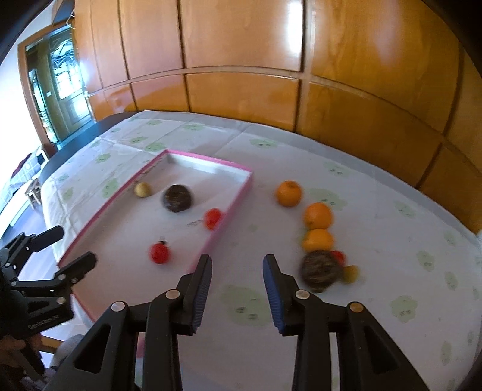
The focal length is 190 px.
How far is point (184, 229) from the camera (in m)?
0.250
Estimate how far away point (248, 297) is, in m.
0.195
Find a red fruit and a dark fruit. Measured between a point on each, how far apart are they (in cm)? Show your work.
Red fruit: pixel (213, 215), depth ≈ 23.6 cm
Dark fruit: pixel (176, 198), depth ≈ 25.6 cm
Offset in the image plane ≈ 6.1 cm
Depth offset = 25.6 - 23.6 = 2.0 cm
Straight-line distance = √(offset in the image plane² + depth offset²) = √(6.1² + 2.0²) = 6.4 cm
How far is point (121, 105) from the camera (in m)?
0.762
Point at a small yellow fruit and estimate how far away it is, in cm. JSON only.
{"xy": [143, 189], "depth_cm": 28.0}
